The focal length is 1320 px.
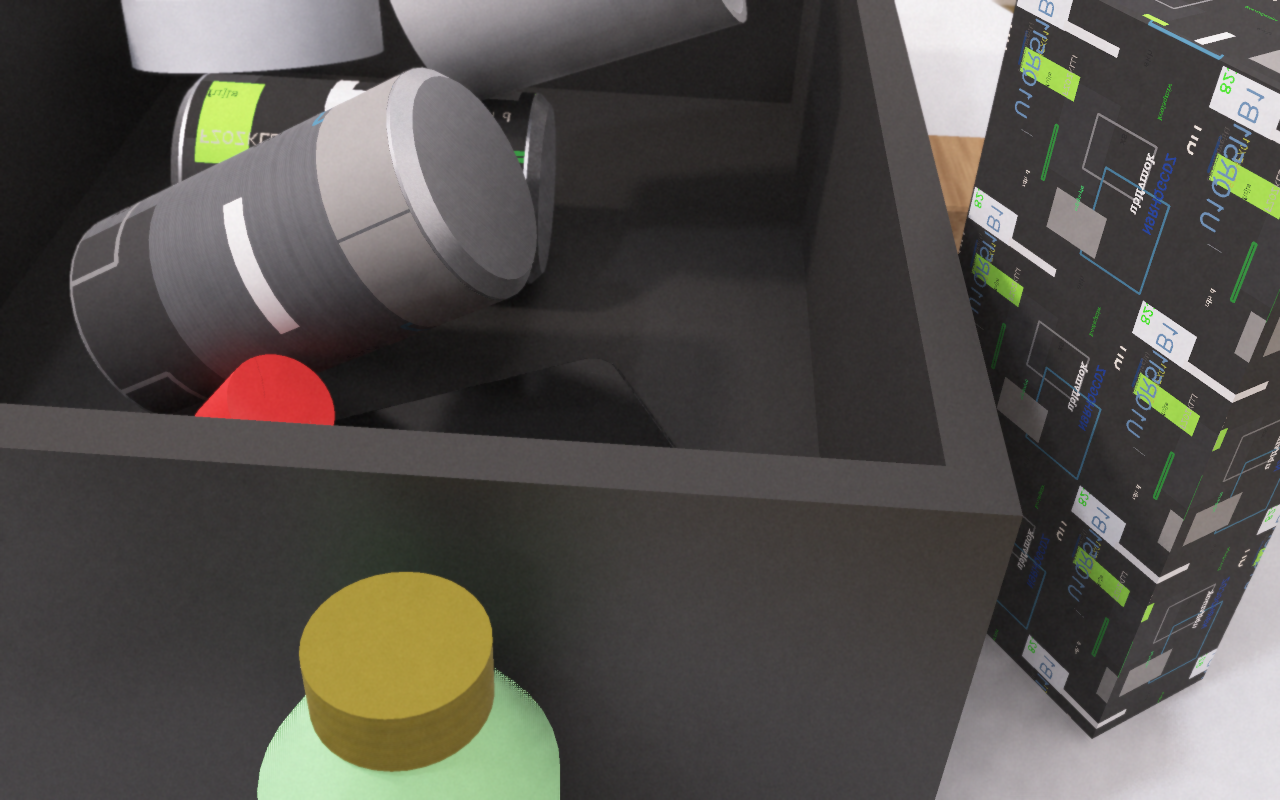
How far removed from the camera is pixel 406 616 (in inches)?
8.36

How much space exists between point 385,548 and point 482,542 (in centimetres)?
1.8

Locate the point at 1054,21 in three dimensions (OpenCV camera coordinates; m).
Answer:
(0.086, -0.079, 0.276)

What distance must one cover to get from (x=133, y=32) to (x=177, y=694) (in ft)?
0.949

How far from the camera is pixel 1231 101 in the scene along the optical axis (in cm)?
24.5

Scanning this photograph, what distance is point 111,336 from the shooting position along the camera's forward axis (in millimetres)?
370

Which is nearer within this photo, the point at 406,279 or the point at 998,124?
the point at 998,124

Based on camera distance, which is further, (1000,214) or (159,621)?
(1000,214)

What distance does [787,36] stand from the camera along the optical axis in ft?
1.896

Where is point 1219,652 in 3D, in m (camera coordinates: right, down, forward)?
(0.157, 0.068, 0.359)

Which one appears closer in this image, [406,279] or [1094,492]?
[1094,492]

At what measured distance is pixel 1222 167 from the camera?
0.251m

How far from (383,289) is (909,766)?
0.177 meters

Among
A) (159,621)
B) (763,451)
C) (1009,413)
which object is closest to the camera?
(159,621)

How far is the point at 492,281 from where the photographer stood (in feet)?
1.147

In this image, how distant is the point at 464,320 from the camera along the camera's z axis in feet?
1.502

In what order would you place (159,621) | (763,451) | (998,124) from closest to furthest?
(159,621)
(998,124)
(763,451)

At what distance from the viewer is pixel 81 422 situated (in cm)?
23.0

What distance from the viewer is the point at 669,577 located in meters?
0.236

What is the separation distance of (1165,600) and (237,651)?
20.5cm

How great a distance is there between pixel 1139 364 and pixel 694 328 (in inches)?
7.80

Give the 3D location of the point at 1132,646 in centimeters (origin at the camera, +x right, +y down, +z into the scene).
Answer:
(11.6, 5.8, 31.2)

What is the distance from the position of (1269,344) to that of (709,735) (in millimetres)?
134
